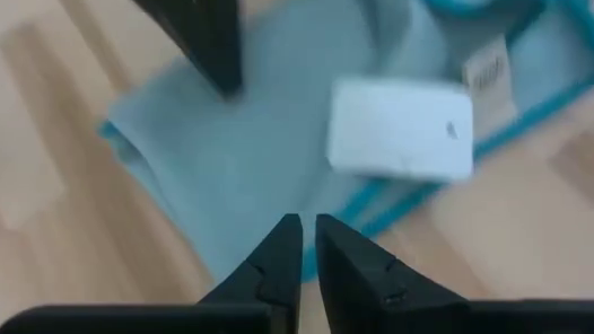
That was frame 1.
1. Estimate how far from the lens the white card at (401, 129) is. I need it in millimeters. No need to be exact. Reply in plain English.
Depth: 137 millimetres.
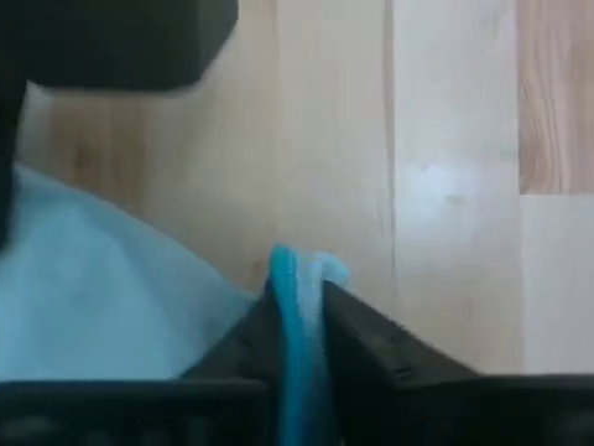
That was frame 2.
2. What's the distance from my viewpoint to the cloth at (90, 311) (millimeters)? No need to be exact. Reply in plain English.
Approximately 144 millimetres.
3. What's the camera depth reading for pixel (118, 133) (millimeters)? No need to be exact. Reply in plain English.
Approximately 152 millimetres.
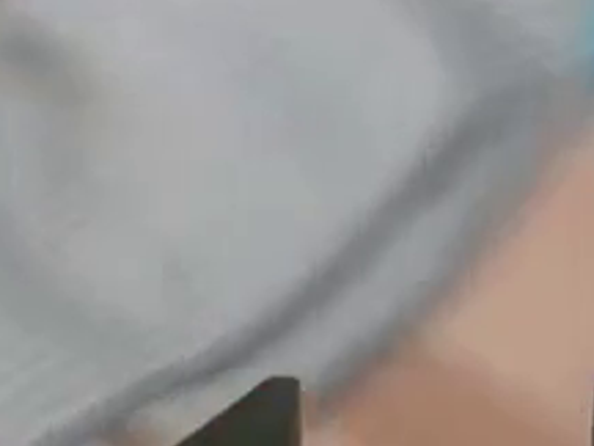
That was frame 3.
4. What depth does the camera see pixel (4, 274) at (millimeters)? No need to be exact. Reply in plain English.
It's 299 millimetres away.
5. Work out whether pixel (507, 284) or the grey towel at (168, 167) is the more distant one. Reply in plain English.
The grey towel at (168, 167) is more distant.
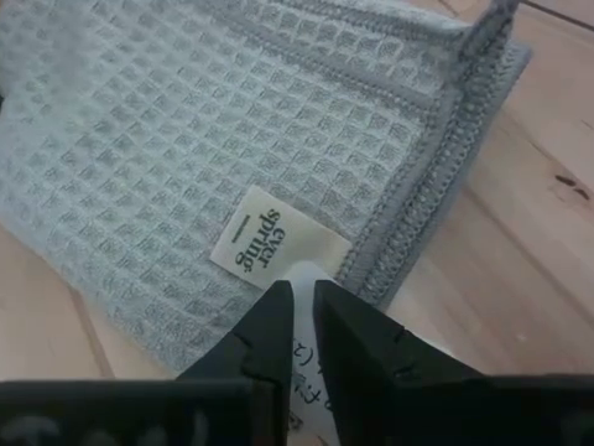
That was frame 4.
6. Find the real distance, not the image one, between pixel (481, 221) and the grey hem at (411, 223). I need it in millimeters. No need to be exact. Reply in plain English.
I'd say 20 millimetres.
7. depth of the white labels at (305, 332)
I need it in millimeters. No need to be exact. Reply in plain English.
Looks like 108 millimetres.
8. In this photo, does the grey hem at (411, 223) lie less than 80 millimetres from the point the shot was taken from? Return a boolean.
False
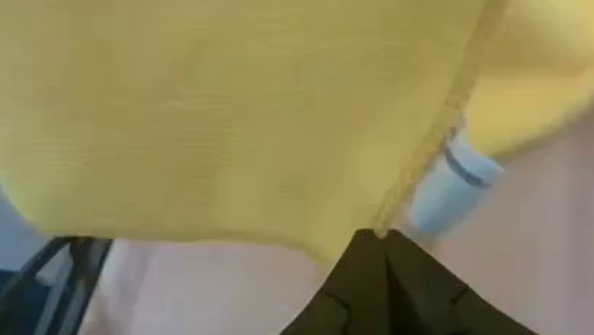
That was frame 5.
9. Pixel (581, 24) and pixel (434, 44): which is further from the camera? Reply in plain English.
My answer is pixel (581, 24).
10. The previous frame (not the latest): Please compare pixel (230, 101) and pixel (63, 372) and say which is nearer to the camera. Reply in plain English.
Pixel (63, 372) sits closer.
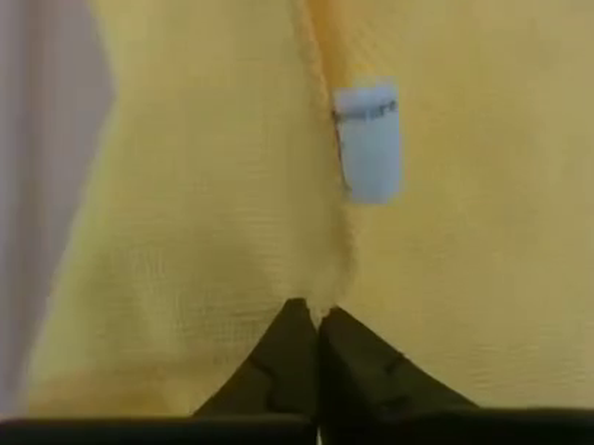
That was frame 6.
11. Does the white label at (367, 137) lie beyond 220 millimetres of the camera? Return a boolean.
False
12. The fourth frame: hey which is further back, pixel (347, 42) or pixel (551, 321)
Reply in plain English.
Pixel (347, 42), I'd say.
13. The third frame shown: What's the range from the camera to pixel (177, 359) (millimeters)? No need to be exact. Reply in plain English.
Maybe 261 millimetres.
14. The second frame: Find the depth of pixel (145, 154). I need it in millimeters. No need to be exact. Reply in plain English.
The camera is 152 millimetres from pixel (145, 154).
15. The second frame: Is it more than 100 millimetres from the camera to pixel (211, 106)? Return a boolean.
True
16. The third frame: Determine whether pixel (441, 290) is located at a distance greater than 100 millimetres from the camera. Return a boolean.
True
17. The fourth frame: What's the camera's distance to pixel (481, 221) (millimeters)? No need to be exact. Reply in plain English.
It's 118 millimetres away.
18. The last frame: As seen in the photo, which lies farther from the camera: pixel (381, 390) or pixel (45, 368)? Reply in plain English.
Pixel (45, 368), I'd say.
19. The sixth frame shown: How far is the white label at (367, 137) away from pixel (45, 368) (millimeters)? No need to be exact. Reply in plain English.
roughly 109 millimetres
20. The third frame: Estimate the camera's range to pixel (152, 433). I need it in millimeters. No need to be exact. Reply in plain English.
Depth: 266 millimetres.
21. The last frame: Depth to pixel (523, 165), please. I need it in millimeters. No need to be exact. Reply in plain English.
The camera is 132 millimetres from pixel (523, 165).
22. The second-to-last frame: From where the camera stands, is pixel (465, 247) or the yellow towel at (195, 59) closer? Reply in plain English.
The yellow towel at (195, 59), by the look of it.
